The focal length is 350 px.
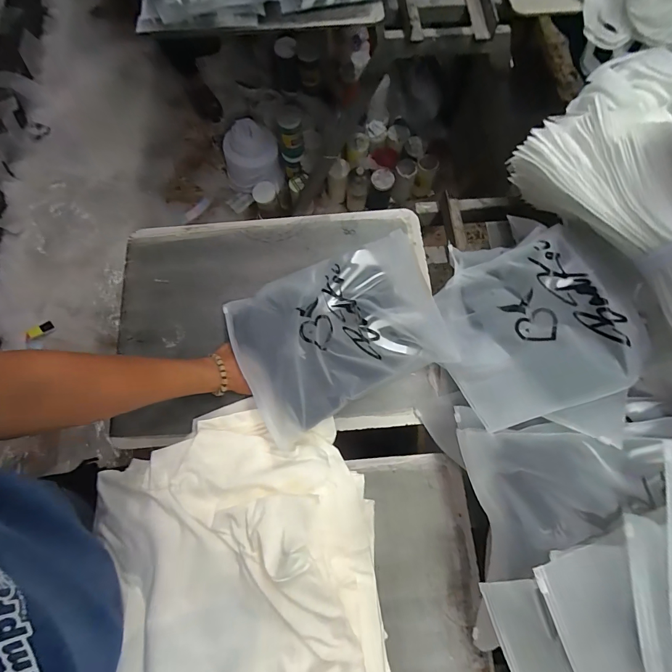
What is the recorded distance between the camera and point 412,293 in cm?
60.7

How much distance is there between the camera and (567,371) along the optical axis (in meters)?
0.463

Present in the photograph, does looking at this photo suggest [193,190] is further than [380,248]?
Yes

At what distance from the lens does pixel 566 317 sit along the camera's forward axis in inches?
20.14

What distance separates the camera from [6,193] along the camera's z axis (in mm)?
1644

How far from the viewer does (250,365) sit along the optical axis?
0.567m

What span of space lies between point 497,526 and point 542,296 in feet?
1.084

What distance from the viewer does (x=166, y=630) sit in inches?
17.53

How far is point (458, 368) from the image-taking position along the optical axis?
1.751 feet

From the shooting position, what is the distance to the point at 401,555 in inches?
20.58

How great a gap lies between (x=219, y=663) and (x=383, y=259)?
62.6 cm

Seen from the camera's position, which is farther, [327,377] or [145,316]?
[145,316]

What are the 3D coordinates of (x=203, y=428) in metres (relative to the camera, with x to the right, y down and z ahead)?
(-0.202, 0.142, 0.541)

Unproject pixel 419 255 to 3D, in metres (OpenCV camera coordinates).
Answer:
(0.159, -0.153, 0.671)

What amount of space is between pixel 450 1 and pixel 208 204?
118.2 centimetres

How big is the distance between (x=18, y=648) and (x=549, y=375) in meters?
0.551

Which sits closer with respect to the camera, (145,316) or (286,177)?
(145,316)

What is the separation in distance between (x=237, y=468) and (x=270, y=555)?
0.119 meters

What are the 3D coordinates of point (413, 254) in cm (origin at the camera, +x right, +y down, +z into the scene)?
(14.1, -14.7, 63.9)

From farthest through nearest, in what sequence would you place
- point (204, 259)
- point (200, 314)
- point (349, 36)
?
point (349, 36) > point (204, 259) > point (200, 314)

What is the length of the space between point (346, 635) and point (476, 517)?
0.260 metres

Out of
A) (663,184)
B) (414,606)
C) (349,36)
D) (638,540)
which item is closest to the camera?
(638,540)

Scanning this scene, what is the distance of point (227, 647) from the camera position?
44.3cm
